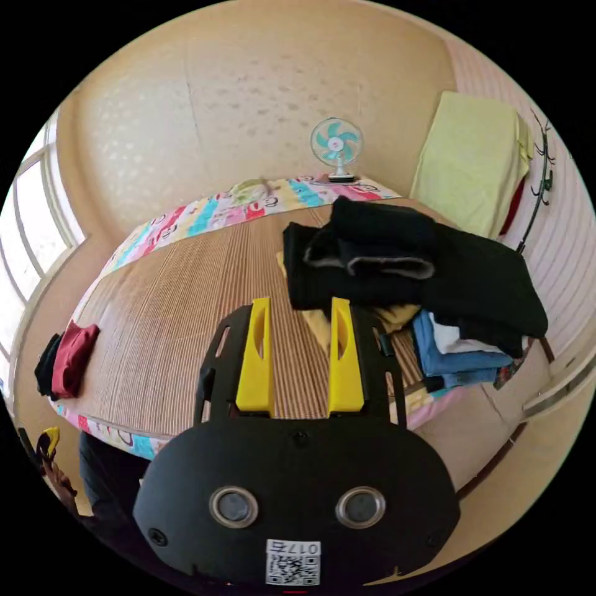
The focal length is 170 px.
**Give me the depth of the surface at (269, 169). (in cm)**
It's about 106.2 cm away.

**which is deeper the surface at (158, 253) or the surface at (183, 185)**
It's the surface at (183, 185).

**What's the camera depth reading for the surface at (365, 172), in cm?**
About 104.7 cm from the camera.

**What depth would a depth sensor at the camera report for the surface at (416, 190), in cm?**
I'd say 104.6 cm.

**Give the 3D distance separating the surface at (277, 164) and the surface at (158, 253). (in cm)**
approx 101.8 cm

